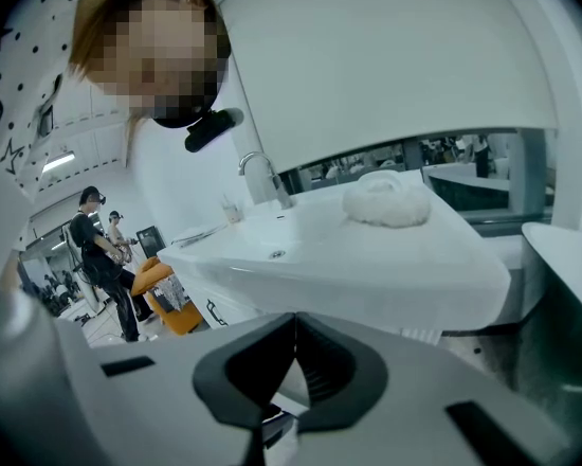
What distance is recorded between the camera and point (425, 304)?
0.093 m

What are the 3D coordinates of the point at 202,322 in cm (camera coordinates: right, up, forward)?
(-70.5, -71.0, 109.1)

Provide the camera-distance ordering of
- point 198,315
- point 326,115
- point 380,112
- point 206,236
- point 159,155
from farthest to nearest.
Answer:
point 159,155
point 198,315
point 206,236
point 326,115
point 380,112

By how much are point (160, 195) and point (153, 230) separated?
1.620m

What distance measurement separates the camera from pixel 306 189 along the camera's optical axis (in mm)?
1246

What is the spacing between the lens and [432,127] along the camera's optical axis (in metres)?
0.416

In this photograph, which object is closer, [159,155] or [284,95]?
[284,95]

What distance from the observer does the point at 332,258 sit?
0.210m

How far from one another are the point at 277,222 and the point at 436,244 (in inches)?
21.48

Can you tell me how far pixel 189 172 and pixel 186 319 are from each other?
1.139 meters

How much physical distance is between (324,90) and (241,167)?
0.517 metres

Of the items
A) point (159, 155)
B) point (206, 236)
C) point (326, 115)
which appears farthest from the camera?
point (159, 155)

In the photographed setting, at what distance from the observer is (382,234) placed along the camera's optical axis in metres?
0.224

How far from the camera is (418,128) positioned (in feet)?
1.473

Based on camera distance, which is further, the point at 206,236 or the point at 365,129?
the point at 206,236

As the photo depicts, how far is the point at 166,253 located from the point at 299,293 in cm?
58.4

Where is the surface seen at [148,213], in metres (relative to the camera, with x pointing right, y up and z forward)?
(-3.146, 0.418, 2.865)

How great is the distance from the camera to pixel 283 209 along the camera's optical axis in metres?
0.678

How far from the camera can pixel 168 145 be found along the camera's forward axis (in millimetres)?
1185

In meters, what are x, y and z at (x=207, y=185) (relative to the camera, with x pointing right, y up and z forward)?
(-0.601, 0.337, 1.058)

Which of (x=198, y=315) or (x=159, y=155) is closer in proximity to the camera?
(x=198, y=315)

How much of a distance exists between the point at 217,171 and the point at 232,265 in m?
0.907

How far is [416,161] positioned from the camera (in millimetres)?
536
